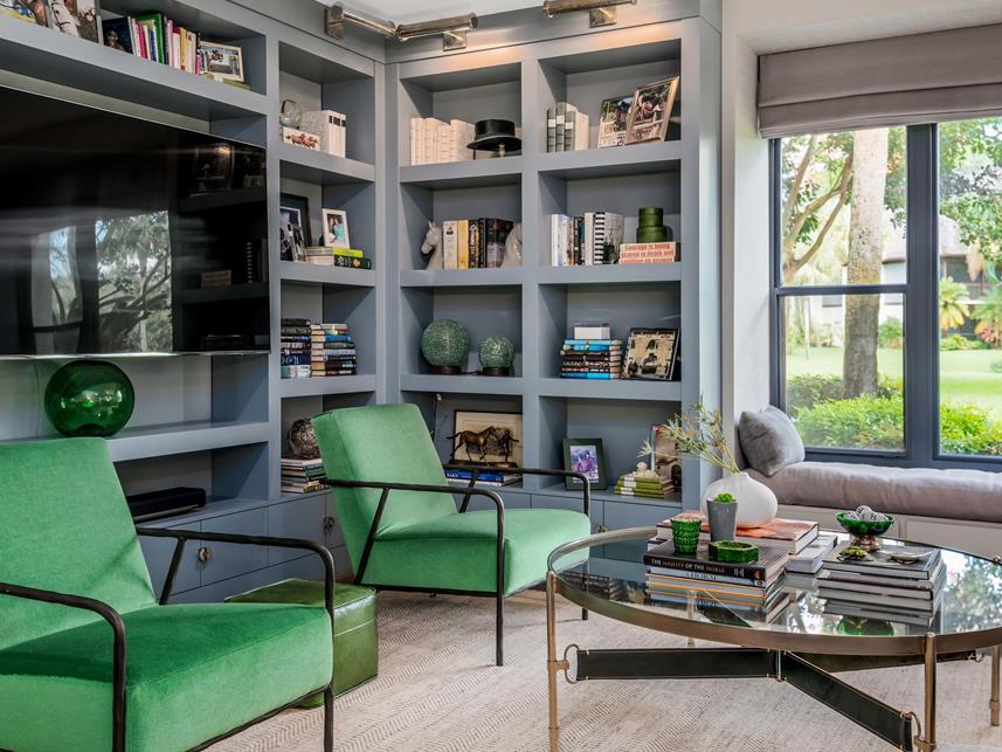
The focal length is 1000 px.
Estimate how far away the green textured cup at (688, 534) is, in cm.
254.0
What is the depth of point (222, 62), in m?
4.070
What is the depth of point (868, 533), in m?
2.613
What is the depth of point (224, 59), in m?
4.070
